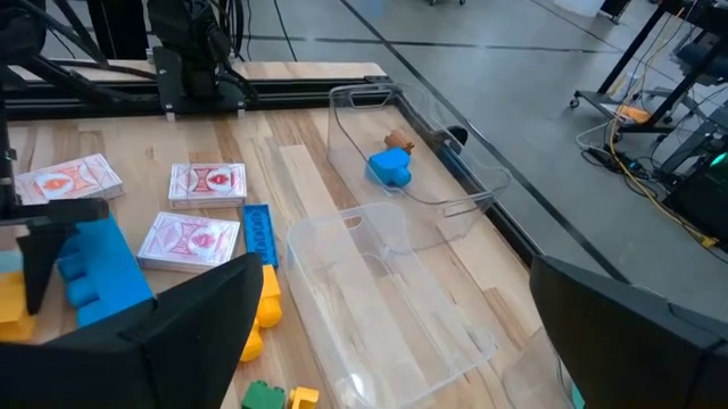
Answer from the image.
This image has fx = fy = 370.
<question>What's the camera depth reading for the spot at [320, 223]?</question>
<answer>39.6 centimetres</answer>
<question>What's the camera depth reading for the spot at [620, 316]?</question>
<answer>7.4 centimetres</answer>
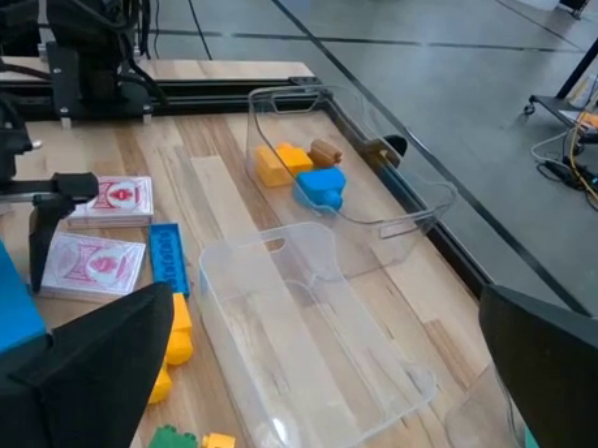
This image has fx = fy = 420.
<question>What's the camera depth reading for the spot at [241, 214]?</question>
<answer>53.3 centimetres</answer>
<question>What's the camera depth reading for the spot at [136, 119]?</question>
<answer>62.1 centimetres</answer>
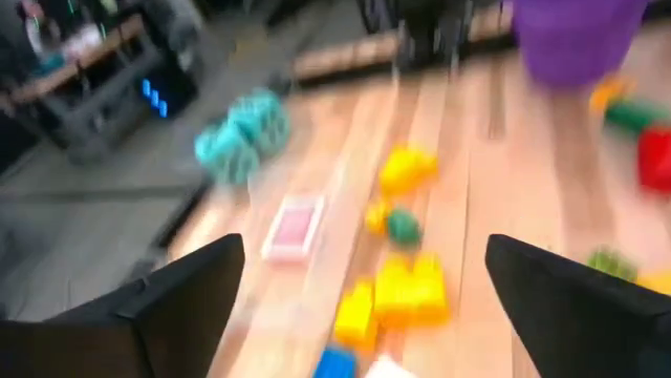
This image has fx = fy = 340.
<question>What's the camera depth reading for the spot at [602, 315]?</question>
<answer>6.6 centimetres</answer>
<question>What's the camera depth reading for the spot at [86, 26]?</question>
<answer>321.6 centimetres</answer>
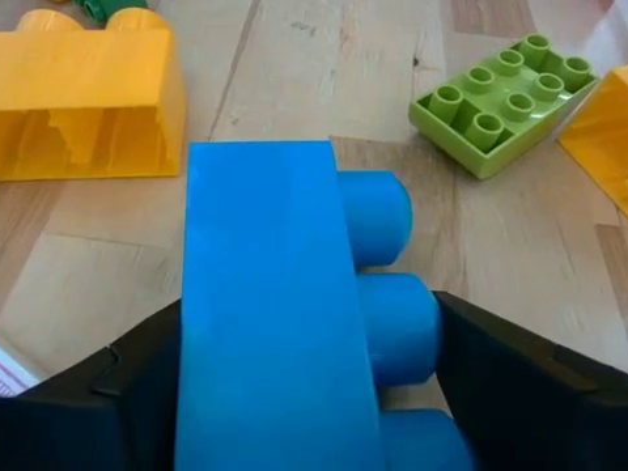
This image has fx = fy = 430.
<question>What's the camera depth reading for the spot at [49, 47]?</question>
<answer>12.9 centimetres</answer>
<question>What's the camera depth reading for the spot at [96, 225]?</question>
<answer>13.1 centimetres</answer>
